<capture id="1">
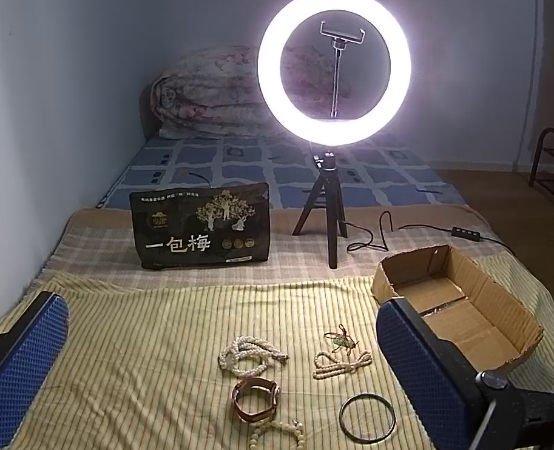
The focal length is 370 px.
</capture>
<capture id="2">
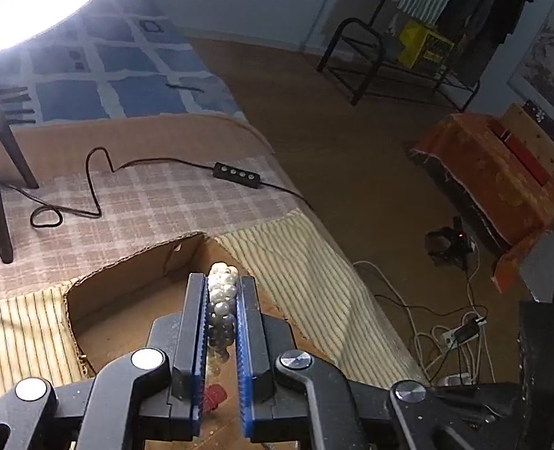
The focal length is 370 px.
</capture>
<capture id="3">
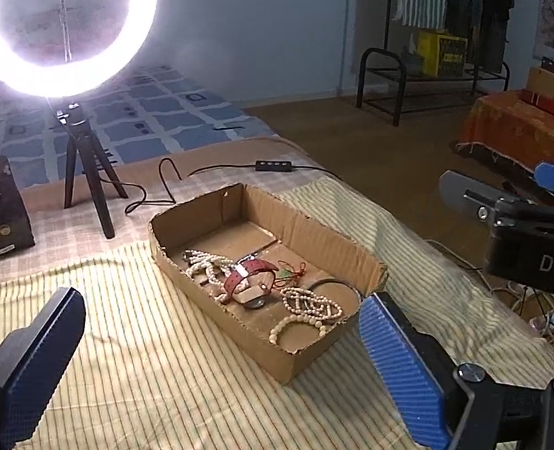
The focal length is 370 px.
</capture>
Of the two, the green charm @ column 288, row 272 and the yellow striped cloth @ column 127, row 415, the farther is the green charm.
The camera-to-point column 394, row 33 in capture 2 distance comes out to 76.4 inches.
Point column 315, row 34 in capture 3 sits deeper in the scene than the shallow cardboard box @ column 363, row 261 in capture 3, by 62.8 inches.
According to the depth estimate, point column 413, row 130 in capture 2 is 79.1 inches from the camera.
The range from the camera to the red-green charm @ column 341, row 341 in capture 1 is 20.5 inches.
